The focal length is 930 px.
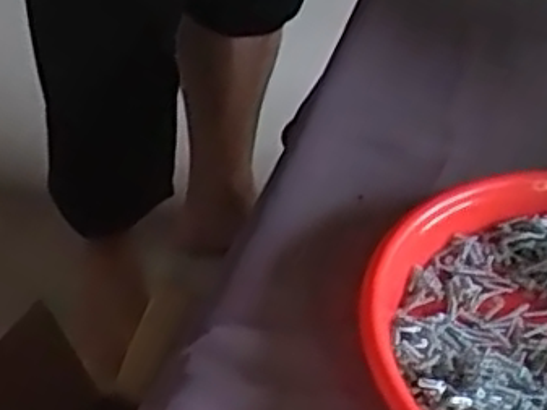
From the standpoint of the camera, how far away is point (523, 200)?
20.07 inches

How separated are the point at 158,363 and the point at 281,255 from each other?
1.251 ft

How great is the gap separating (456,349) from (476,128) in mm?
216

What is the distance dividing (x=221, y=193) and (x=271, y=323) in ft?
2.388

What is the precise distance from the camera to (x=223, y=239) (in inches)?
46.73

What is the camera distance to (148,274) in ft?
4.013

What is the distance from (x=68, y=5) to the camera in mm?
928

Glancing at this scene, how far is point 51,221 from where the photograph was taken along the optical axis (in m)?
1.261

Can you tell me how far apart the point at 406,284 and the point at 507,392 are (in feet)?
0.277

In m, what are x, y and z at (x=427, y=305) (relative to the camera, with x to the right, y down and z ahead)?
(0.078, 0.051, 0.464)

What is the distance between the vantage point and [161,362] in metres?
0.838

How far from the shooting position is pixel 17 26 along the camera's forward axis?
2.162 metres

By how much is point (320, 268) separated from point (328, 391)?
0.084 m

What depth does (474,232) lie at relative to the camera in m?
0.503

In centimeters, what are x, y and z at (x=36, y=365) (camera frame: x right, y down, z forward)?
(-19.9, 13.6, 78.2)

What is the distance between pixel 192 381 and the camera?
1.397ft

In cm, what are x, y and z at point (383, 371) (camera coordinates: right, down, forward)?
(4.9, 7.4, 40.6)
